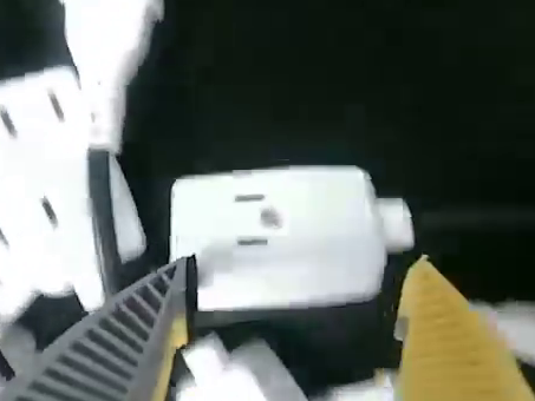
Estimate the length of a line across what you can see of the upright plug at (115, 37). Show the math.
Actual size: about 2.0 cm
Endpoints: (69, 46), (151, 31)
Size in pixels = sqrt((151 - 69)^2 + (46 - 31)^2) = 83 px
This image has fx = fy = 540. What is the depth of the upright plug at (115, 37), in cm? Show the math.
Distance from the camera = focal length * actual size / size in pixels = 540 * 2.0 / 83 = 13.0 cm
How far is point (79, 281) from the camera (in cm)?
13.3
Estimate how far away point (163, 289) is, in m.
0.11
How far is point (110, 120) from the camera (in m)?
0.13
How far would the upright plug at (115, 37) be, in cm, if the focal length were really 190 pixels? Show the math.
Distance from the camera = focal length * actual size / size in pixels = 190 * 2.0 / 83 = 4.6 cm
